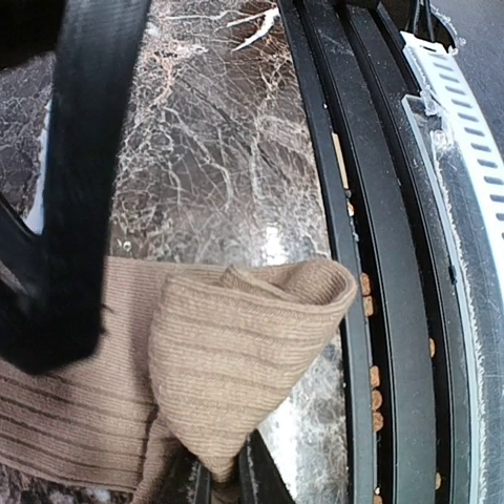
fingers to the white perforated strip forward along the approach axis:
0.152 metres
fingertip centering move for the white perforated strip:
0.139 metres right, then 0.123 metres up
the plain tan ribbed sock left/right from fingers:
0.003 metres left
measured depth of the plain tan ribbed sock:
0.079 metres
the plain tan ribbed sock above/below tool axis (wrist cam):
0.036 metres up
